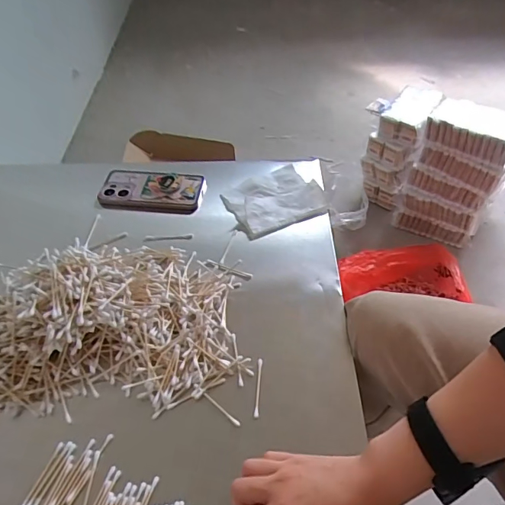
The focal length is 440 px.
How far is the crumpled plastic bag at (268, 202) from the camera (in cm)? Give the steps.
Edge pixels: (235, 218), (321, 187)
True size ≈ 15.2 cm
Apparent size = √((321 - 235)² + (218 - 187)²) = 91 px
Distance = focal length × true size / apparent size = 440 × 15.2 / 91 = 73.5 cm
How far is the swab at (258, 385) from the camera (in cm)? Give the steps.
Edge pixels: (259, 358), (255, 418)
True size ≈ 7.2 cm
Apparent size = √((259 - 255)² + (418 - 358)²) = 60 px
Distance = focal length × true size / apparent size = 440 × 7.2 / 60 = 52.8 cm
